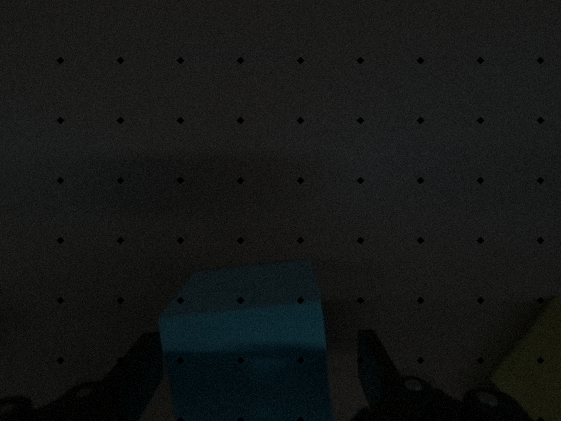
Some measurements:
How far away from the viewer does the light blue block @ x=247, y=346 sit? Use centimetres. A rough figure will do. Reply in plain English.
The z-distance from the camera to the light blue block @ x=247, y=346 is 12 cm.

